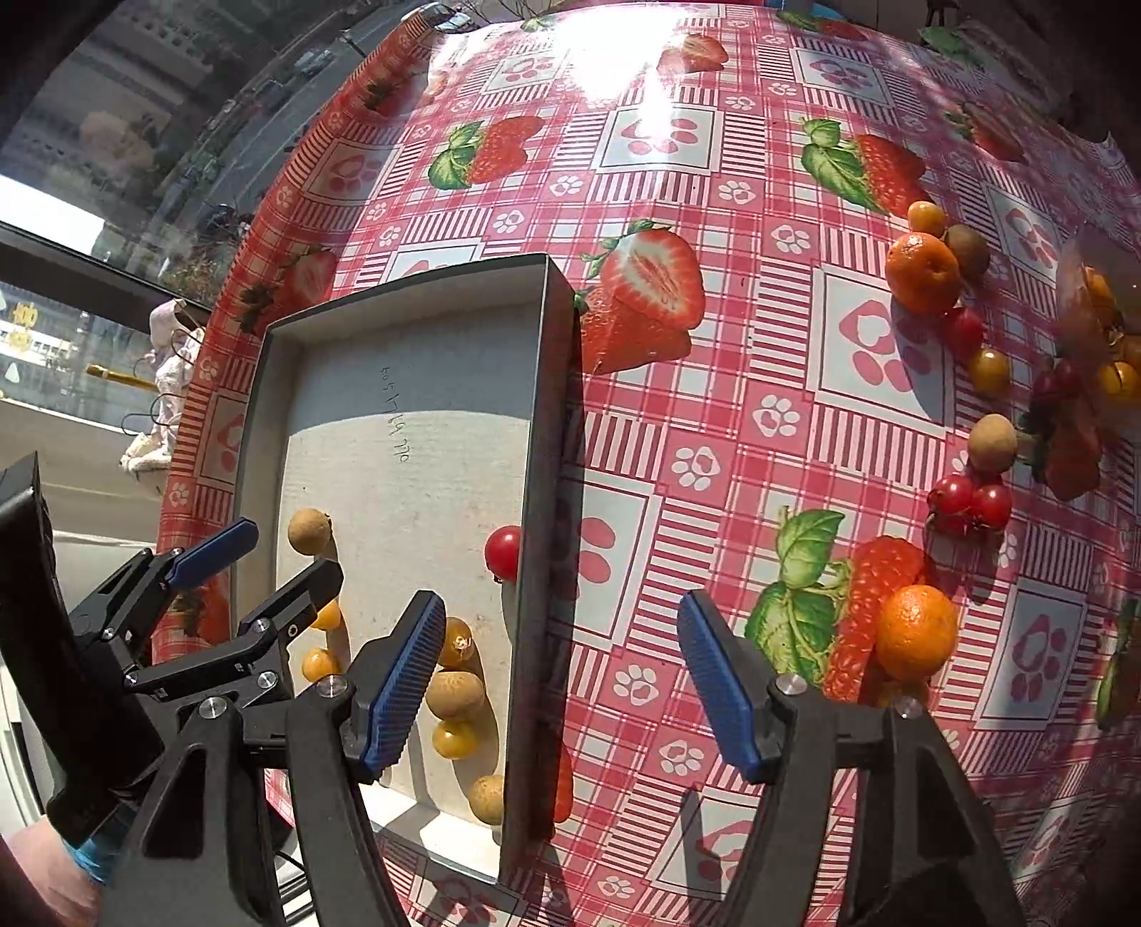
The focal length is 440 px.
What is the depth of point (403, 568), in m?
0.209
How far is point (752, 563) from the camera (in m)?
0.160
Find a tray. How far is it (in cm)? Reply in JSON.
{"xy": [406, 407], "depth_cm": 21.8}
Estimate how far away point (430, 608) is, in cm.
10.6
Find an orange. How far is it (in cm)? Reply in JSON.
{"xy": [917, 629], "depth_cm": 11.0}
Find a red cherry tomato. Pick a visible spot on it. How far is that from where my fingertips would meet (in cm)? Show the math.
Where the fingertips would meet: pixel (563, 607), depth ≈ 12.9 cm
Red cherry tomato: pixel (500, 552), depth ≈ 17.2 cm
Forward = object depth - fingertip depth = 17.2 - 12.9 = 4.3 cm
Right of the fingertips ≈ -2.4 cm
Down from the fingertips ≈ -1.1 cm
Distance = √(forward² + right² + down²) = √(4.3² + (-2.4)² + (-1.1)²) = 5.0 cm
